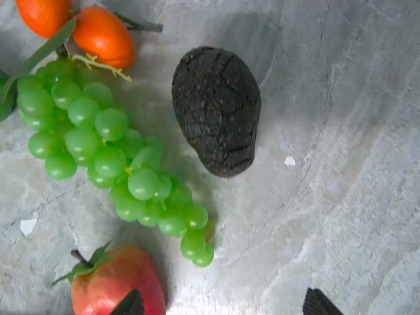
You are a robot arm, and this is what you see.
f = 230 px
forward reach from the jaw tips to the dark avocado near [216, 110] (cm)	7.3
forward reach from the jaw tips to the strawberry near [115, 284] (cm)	4.8
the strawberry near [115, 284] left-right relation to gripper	left
